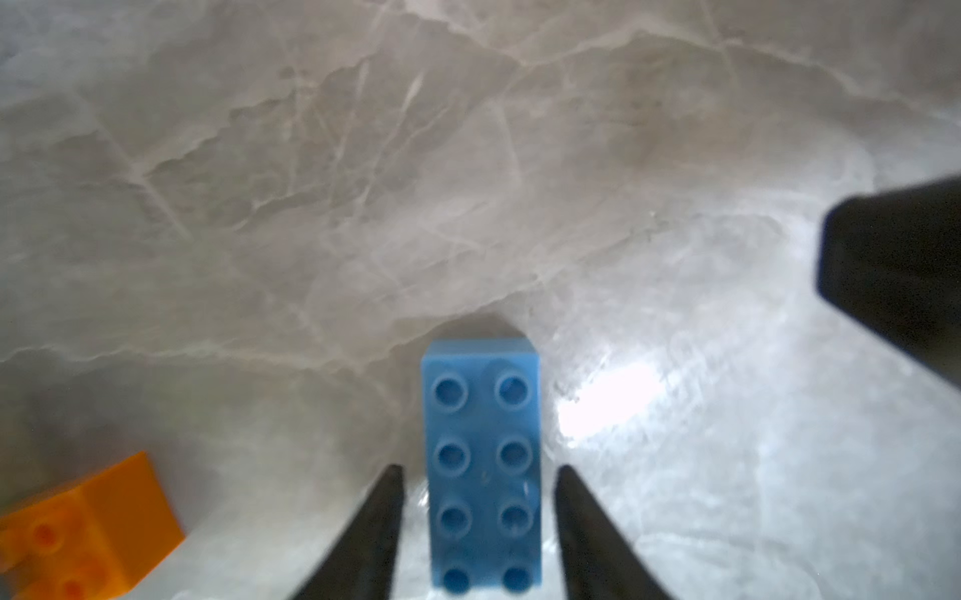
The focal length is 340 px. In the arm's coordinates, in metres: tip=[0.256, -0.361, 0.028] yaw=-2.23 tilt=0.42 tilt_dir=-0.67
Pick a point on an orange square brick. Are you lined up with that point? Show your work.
Orange square brick: at (85, 540)
Spot straight below the gripper: (478, 486)
Offset right in the image ≈ -0.112 m
Offset up in the image ≈ -0.014 m
Image right, in the arm's axes = (cos(yaw), sin(yaw)) = (cos(-2.23), sin(-2.23)) = (-0.612, -0.790)
Image up, in the arm's axes = (-sin(yaw), cos(yaw)) = (0.790, -0.612)
Move = offset right × image right + offset up × image up = -0.112 × (-0.612, -0.790) + (-0.014) × (0.790, -0.612) = (0.057, 0.097) m
Goal = tip + move = (0.256, -0.361) + (0.057, 0.097) = (0.313, -0.264) m
Length of the move = √(0.057² + 0.097²) = 0.113 m
Lined up (within 0.02 m)? 0.113 ≥ 0.02, so no
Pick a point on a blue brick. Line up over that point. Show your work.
Blue brick: at (478, 376)
Spot straight below the gripper: (478, 486)
Offset right in the image ≈ 0.000 m
Offset up in the image ≈ 0.031 m
Image right, in the arm's axes = (cos(yaw), sin(yaw)) = (cos(-2.23), sin(-2.23)) = (-0.612, -0.790)
Image up, in the arm's axes = (-sin(yaw), cos(yaw)) = (0.790, -0.612)
Move = offset right × image right + offset up × image up = 0.000 × (-0.612, -0.790) + 0.031 × (0.790, -0.612) = (0.024, -0.019) m
Goal = tip + move = (0.256, -0.361) + (0.024, -0.019) = (0.280, -0.380) m
Length of the move = √(0.024² + (-0.019)²) = 0.031 m
Lined up to begin with (within 0.02 m)? 0.031 ≥ 0.02, so no
